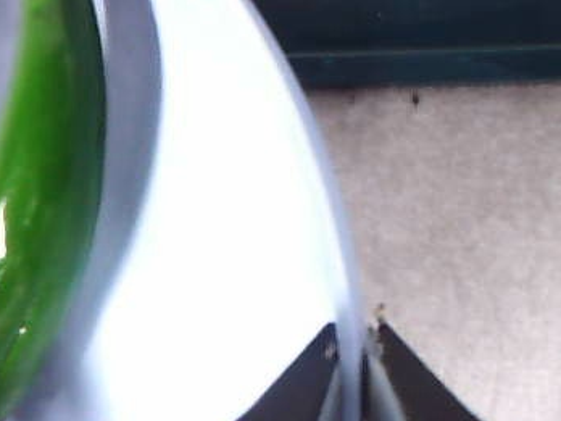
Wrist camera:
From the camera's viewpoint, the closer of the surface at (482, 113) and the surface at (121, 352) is the surface at (121, 352).
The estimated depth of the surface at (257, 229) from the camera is six inches.
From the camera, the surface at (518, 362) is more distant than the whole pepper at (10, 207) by three inches.
